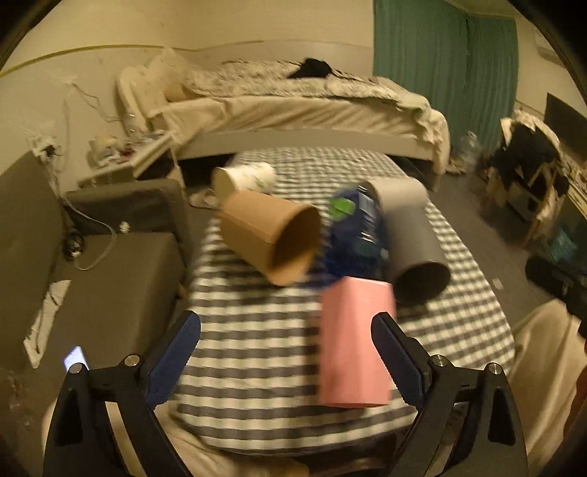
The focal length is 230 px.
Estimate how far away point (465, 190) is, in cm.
149.1
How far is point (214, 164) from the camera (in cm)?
150.9
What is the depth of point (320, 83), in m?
1.052
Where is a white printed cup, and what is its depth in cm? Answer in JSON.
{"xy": [257, 176], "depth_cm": 32.0}
